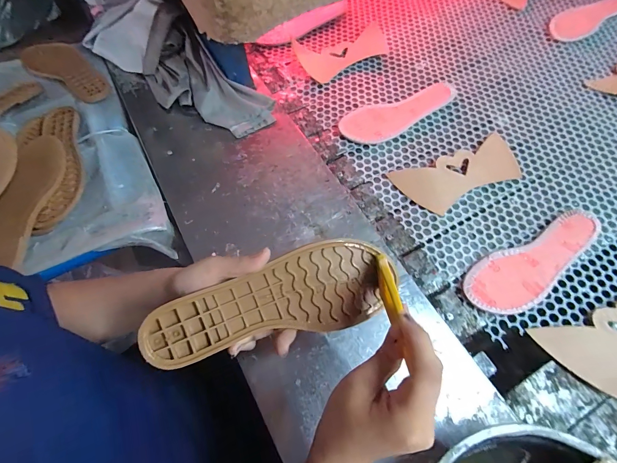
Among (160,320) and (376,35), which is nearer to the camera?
(160,320)

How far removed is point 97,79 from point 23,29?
50.3 centimetres

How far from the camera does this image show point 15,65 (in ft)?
1.940

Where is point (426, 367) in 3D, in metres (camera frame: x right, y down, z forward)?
(0.075, 0.087, 0.199)

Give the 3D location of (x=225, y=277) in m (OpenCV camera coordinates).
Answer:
(-0.074, 0.041, 0.279)

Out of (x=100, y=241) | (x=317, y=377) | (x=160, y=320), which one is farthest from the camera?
(x=100, y=241)

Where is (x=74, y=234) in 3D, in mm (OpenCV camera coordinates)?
(-319, 4, 425)

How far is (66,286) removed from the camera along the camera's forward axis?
360 mm

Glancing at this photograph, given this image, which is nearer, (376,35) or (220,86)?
(220,86)

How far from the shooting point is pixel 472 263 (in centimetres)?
44.3

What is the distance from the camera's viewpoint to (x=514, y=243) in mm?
455

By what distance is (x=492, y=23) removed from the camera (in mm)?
673

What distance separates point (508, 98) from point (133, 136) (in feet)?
2.212

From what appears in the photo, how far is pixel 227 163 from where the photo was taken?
48.8cm

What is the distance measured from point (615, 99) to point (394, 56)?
1.331 feet

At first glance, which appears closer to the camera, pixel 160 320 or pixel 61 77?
pixel 160 320

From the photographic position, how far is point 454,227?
46.7 centimetres

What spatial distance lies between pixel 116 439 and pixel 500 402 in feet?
1.233

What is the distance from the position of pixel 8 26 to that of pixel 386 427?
47.30 inches

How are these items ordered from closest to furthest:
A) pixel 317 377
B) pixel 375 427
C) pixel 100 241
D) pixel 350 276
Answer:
pixel 375 427 < pixel 350 276 < pixel 317 377 < pixel 100 241

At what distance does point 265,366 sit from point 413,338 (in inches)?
8.12

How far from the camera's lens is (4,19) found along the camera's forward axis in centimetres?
78.0

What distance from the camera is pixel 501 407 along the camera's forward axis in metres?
0.337
